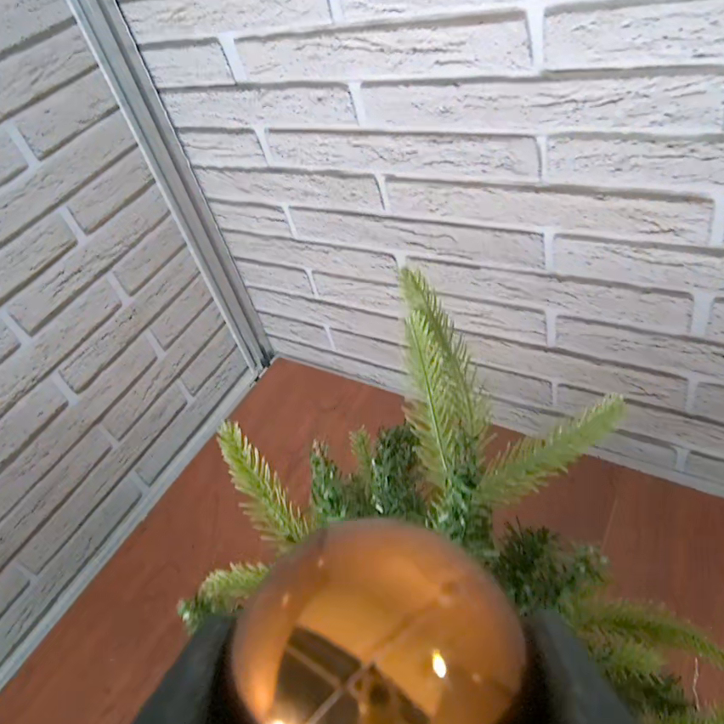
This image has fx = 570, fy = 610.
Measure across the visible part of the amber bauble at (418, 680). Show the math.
Actual span: about 4.3 cm
Opposite edges: (223, 680), (537, 680)
Span in pixels = 537 - 223 = 314 px
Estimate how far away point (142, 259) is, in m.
0.75
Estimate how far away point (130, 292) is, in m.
0.74
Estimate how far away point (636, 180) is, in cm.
45.4
